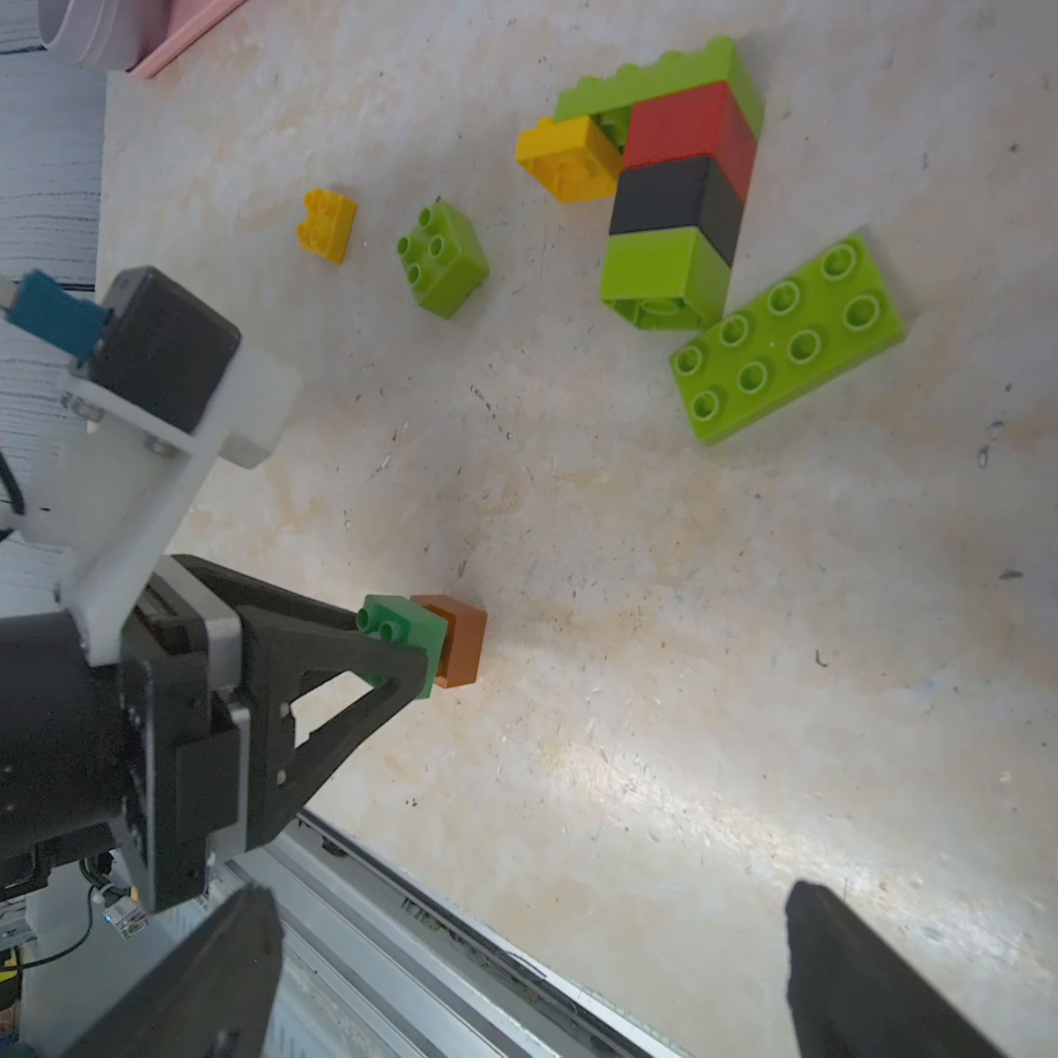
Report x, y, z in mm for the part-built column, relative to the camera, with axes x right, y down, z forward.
(45, -106, 179)
